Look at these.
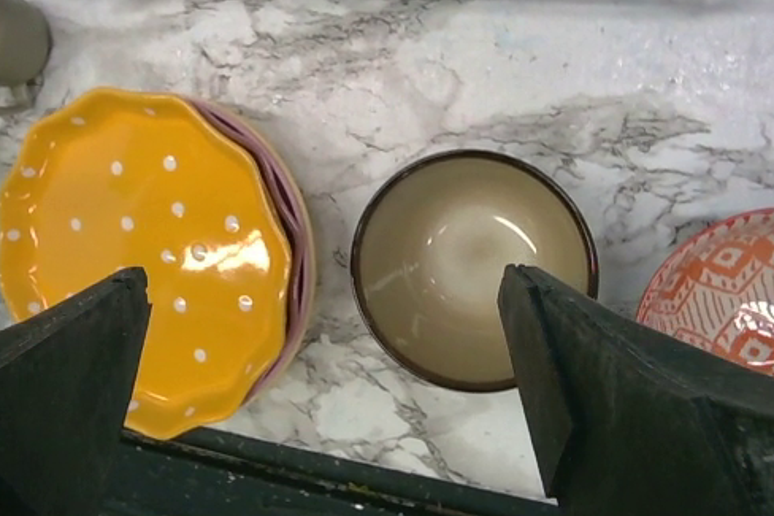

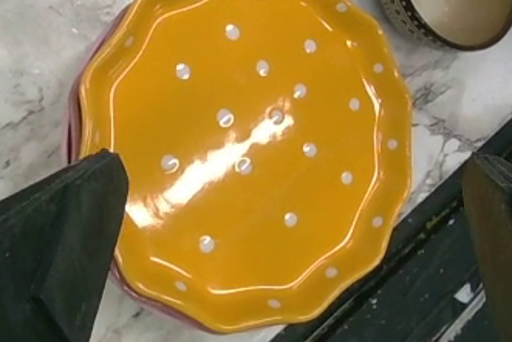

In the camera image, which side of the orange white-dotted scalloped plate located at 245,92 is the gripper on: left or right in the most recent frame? Right.
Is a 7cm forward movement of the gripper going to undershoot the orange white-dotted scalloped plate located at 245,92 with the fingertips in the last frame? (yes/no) Yes.
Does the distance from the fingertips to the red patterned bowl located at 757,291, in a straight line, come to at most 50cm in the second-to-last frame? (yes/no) Yes.
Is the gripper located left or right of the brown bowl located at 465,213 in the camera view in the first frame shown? Left.
